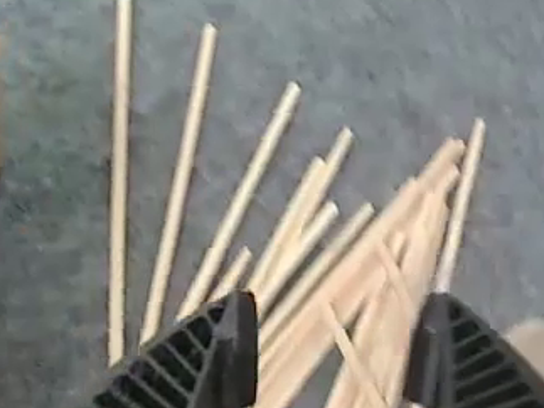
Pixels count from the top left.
Check whether the distance from the camera to the point at (204, 368) is below 20 cm. Yep
I'd like the distance from the camera to the point at (164, 179). 34.9 cm
Estimate depth: the point at (524, 206). 37.7 cm
Need depth of the point at (103, 324) from the camera. 32.5 cm
Can you tell how far the point at (39, 221) is from the camera? 33.4 cm
